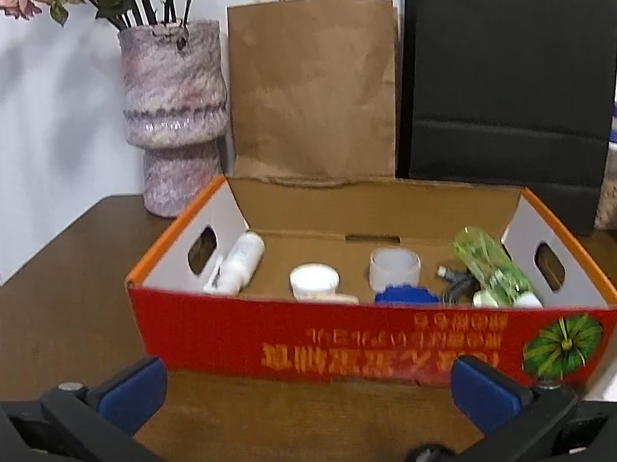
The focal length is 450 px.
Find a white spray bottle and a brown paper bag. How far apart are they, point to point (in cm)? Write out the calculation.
White spray bottle: pixel (241, 260), depth ≈ 38.9 cm
Brown paper bag: pixel (312, 90), depth ≈ 50.6 cm
Offset across the image ≈ 20.8 cm
Depth offset = 50.6 - 38.9 = 11.7 cm
Total distance = sqrt(offset across the image^2 + depth offset^2) = sqrt(20.8^2 + 11.7^2) = 23.9 cm
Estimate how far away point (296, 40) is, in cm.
49.0
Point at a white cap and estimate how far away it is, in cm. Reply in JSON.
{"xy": [314, 279], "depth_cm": 37.6}
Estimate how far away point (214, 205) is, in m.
0.424
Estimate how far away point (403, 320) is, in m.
0.256
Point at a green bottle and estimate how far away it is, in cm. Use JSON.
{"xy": [492, 263], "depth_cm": 34.4}
